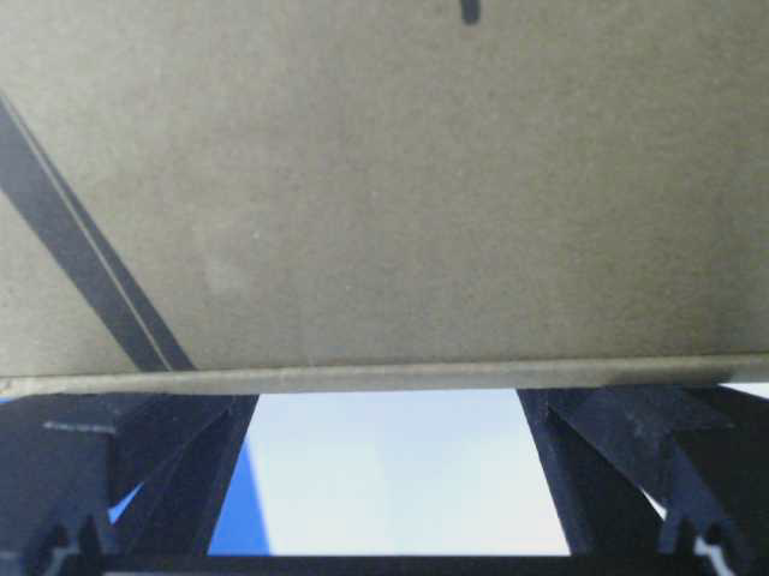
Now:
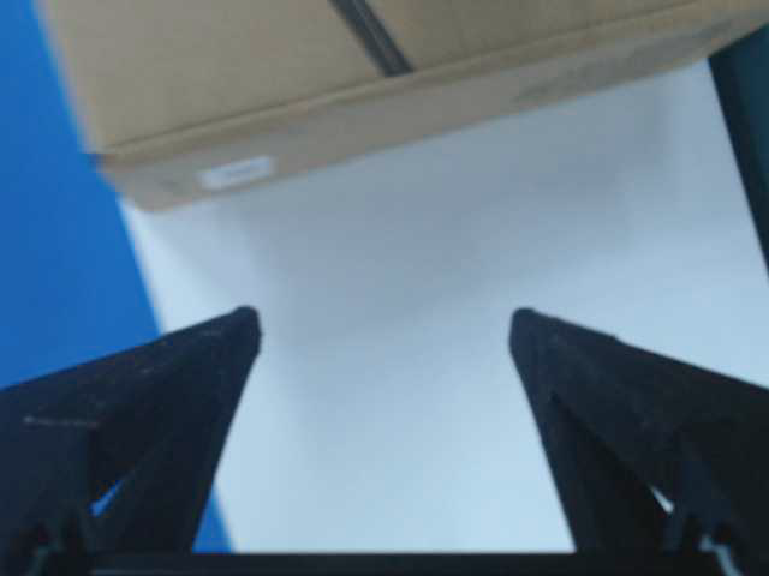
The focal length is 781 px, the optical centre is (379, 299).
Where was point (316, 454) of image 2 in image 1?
[402, 457]
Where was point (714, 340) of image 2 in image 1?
out of view
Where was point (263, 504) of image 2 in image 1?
[341, 491]
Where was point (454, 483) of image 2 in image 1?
[535, 508]
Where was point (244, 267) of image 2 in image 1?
hidden
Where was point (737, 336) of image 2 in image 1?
out of view
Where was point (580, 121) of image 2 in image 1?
out of view
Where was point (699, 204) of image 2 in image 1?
out of view
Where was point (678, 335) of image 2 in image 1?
out of view
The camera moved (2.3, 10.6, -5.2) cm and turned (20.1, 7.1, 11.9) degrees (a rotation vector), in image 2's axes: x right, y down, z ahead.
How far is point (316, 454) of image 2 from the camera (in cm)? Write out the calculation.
Same point in image 1: (402, 457)
Lens distortion: small
Without the rotation = (402, 457) rotated by (-20.1, -7.1, -11.9) degrees = (369, 778)
Parallax in y = 778 − 454 = 324 px
Pixels from centre = 778 − 299 = 479 px
Depth = (focal length × move down − pixels from centre × move ahead) ÷ parallax = (781 × 10.6 − 479 × (-5.2)) ÷ 324 = (8278.6 − (-2490.8)) ÷ 324 = 10769.4 ÷ 324 = 33.2 cm
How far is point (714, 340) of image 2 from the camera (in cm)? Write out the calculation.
Same point in image 1: out of view, so can't triangulate
Depth ≈ 36.4 cm
